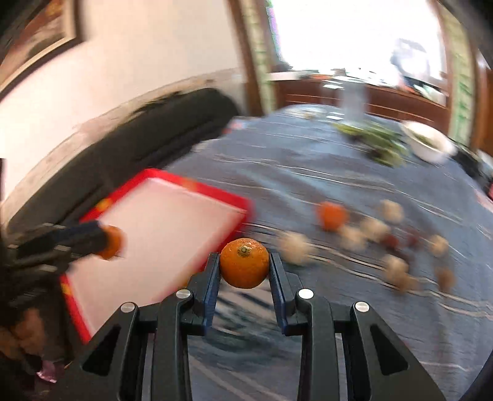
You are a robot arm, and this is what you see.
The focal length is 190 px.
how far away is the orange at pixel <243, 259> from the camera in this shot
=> Roughly 10.4 cm.
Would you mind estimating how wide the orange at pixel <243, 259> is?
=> Roughly 2.9 cm.
